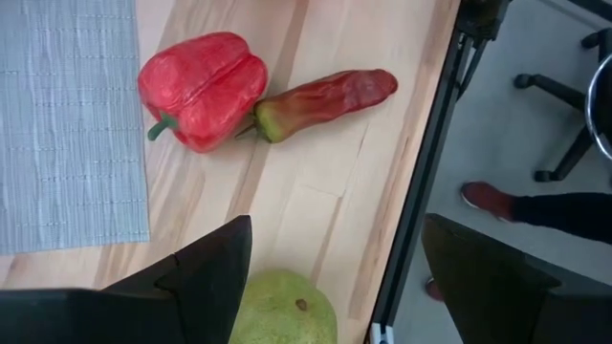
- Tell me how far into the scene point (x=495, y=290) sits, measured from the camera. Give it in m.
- Its depth is about 0.070m.
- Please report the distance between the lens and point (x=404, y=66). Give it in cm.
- The depth is 27.9cm.
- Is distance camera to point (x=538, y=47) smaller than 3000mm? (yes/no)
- Yes.
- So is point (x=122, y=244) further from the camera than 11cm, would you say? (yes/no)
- Yes.
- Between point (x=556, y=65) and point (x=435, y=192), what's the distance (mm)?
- roughly 780mm
